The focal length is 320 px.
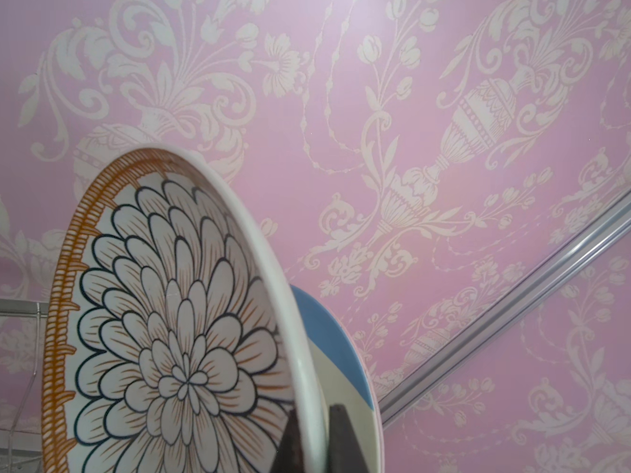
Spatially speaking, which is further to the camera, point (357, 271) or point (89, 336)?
point (357, 271)

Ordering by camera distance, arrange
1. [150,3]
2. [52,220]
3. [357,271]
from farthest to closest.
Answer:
[357,271] > [52,220] > [150,3]

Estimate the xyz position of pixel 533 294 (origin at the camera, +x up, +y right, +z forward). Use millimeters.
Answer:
(-96, 382, 555)

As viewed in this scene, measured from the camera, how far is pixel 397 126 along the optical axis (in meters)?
0.36

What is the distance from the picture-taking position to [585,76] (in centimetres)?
38.5

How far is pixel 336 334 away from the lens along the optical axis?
197 mm

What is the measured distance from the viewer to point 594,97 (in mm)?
404

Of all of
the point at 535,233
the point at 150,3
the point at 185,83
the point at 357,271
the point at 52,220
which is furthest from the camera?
the point at 535,233

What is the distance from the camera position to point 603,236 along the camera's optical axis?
0.52 m

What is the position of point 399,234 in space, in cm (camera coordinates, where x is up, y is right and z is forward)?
(0.3, 11.6, 43.8)

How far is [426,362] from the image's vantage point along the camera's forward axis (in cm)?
62.6

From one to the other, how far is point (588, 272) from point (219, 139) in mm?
609

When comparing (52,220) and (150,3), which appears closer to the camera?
(150,3)

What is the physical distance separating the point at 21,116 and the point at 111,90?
0.242 feet

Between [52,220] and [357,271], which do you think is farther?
[357,271]

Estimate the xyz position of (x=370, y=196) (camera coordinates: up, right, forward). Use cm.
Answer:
(4.6, 6.8, 39.4)

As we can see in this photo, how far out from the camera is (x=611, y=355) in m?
0.47

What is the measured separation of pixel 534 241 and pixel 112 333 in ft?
1.91

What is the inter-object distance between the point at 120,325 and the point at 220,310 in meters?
0.09

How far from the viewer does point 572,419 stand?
1.533ft

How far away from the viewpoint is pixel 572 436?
1.510ft

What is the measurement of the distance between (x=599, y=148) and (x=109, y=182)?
587mm

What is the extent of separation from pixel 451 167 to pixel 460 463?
0.48 metres
